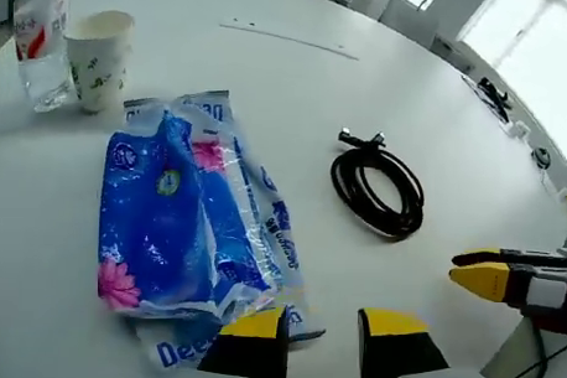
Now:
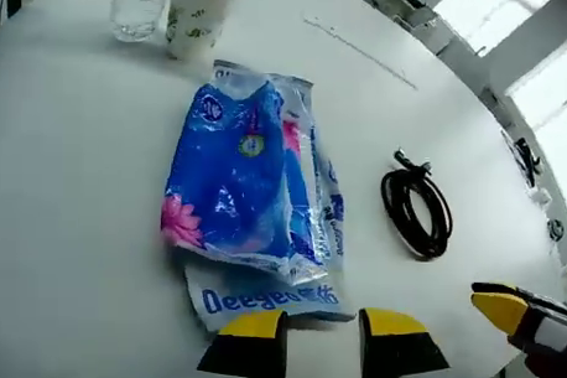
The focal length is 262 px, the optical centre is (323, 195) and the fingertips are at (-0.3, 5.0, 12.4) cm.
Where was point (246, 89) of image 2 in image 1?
[155, 124]
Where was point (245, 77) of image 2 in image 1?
[153, 111]
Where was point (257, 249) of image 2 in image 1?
[186, 296]
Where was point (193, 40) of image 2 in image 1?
[99, 89]
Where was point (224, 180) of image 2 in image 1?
[149, 228]
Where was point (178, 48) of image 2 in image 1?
[90, 102]
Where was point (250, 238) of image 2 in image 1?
[182, 284]
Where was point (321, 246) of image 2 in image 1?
[268, 265]
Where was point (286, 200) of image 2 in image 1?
[207, 233]
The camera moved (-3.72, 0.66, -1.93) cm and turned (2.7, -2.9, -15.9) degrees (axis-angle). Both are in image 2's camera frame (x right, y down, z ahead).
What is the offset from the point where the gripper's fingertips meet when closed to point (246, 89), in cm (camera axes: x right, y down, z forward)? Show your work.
In image 1: (155, 124)
Lens distortion: too large to triangulate
Estimated depth ≈ 20.4 cm
Right of the camera ≈ -6.5 cm
Down from the camera ≈ -9.0 cm
Offset = (right, down, depth) - fingertips = (-6.5, -9.0, 20.4) - (-0.3, 5.0, 12.4) = (-6.2, -14.0, 8.0) cm
If I closed now, would that point be between the fingertips? no
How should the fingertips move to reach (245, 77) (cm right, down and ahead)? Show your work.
In image 1: (153, 111)
Lens distortion: too large to triangulate
Estimated depth ≈ 20.5 cm
Right of the camera ≈ -6.8 cm
Down from the camera ≈ -10.3 cm
Offset = (right, down, depth) - fingertips = (-6.8, -10.3, 20.5) - (-0.3, 5.0, 12.4) = (-6.5, -15.3, 8.1) cm
If I closed now, would that point be between the fingertips? no
